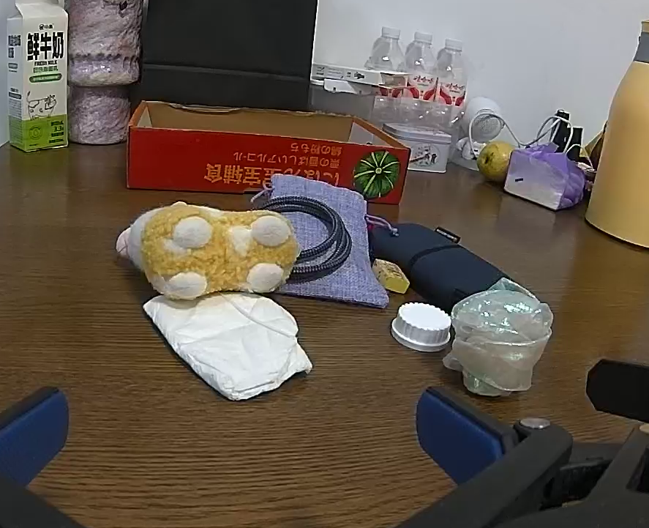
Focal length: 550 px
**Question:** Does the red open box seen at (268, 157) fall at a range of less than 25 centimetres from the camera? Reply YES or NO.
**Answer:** NO

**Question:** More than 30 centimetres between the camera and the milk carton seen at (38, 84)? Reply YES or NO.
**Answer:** YES

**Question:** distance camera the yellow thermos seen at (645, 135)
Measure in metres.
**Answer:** 0.641 metres

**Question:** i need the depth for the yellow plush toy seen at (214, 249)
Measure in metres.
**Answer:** 0.331 metres

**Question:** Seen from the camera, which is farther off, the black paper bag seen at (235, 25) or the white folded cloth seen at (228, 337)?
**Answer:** the black paper bag

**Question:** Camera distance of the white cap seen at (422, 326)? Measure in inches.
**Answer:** 14.1 inches

